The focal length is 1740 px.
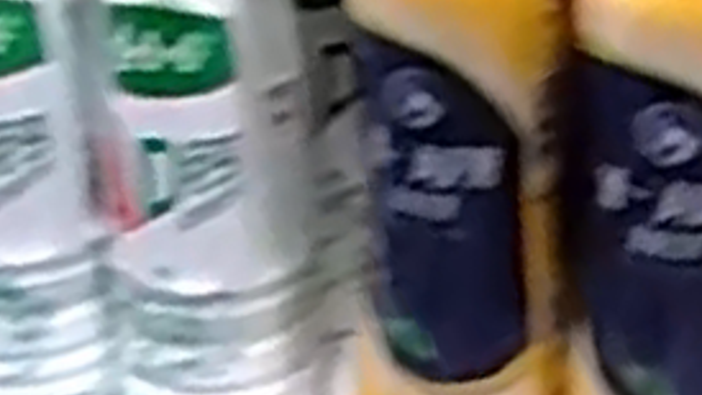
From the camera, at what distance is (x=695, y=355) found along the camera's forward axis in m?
0.463

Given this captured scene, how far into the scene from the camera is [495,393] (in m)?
0.498

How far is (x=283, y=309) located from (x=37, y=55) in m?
0.106

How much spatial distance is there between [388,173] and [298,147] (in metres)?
0.061

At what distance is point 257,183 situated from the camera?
0.509 metres

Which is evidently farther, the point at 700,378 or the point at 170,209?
the point at 170,209

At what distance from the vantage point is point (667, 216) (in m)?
0.446

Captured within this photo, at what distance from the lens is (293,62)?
526 millimetres

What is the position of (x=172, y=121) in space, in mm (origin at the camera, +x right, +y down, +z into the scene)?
(-52, -22, 505)

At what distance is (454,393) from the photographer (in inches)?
19.48

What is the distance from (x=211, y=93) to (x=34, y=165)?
0.074 meters

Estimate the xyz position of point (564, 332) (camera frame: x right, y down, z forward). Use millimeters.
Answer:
(64, 40, 521)

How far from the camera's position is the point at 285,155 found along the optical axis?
1.704 ft

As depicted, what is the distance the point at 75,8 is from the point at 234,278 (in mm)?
93

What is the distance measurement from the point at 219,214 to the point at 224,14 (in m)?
0.060

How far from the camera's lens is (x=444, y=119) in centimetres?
45.9

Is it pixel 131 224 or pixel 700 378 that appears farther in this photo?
pixel 131 224

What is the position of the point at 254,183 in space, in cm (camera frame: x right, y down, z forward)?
(-2.8, -0.4, 50.8)

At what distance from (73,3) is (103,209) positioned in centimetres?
6.6

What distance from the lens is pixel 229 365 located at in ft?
1.749
